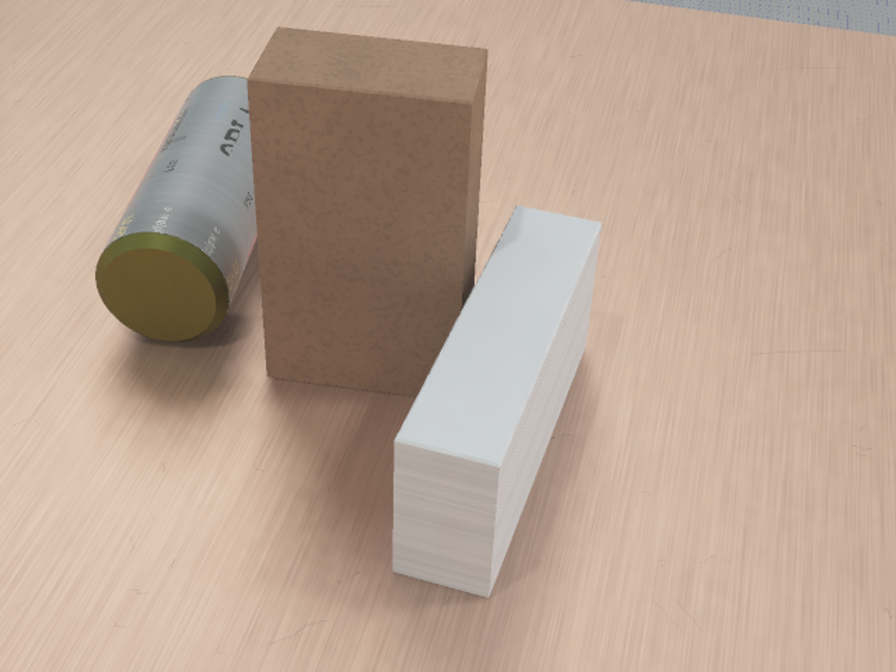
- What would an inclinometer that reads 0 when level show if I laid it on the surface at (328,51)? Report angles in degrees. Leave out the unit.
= 0
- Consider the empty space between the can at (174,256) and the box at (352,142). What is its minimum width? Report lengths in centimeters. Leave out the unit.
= 1.8
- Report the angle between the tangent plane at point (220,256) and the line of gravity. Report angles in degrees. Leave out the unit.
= 31
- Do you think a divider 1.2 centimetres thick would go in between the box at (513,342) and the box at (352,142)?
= nope
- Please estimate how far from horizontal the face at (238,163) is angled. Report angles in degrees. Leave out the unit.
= 39
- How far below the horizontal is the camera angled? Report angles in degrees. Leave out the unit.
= 39
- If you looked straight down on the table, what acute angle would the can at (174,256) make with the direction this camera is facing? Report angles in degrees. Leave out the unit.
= 5
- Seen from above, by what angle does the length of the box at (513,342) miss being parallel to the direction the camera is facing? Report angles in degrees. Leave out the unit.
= 16
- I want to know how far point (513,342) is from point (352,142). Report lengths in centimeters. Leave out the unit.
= 8.6
